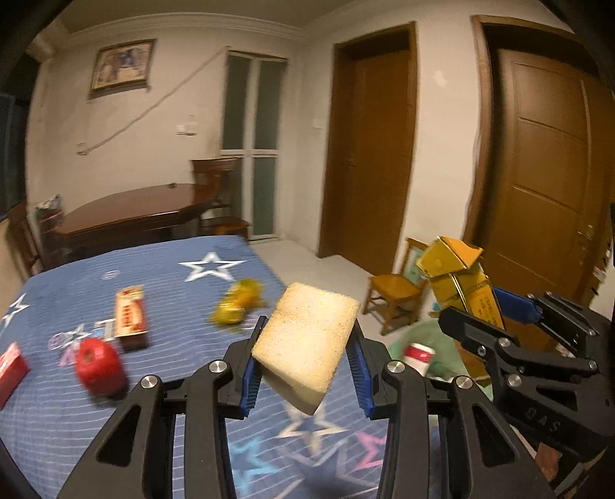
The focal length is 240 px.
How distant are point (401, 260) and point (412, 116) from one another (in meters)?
0.95

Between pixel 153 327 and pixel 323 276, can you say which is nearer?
pixel 153 327

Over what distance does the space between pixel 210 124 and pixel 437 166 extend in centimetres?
189.3

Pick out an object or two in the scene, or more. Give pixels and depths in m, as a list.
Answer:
- green bag [429,342]: 0.404 m
- sponge [307,342]: 0.085 m
- blue bed [161,265]: 0.494 m

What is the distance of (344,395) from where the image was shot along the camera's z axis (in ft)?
0.84

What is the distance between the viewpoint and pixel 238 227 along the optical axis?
1.81 meters

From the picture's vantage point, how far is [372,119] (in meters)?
1.62

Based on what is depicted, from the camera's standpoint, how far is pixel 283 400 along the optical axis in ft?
0.79

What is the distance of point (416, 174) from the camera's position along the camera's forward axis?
1258 millimetres

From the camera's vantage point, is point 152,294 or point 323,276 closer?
point 152,294

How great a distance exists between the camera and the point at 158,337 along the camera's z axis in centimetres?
30.1

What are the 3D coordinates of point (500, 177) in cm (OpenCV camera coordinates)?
(112.9, -48.9, 96.7)

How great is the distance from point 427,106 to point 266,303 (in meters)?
1.42

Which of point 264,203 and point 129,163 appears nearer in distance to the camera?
point 129,163

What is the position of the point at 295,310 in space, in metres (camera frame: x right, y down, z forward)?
(-0.005, 0.020, 0.095)

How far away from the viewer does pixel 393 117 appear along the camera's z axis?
1.45m

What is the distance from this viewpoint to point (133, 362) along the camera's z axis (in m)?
0.25

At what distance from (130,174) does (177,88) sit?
0.87 meters
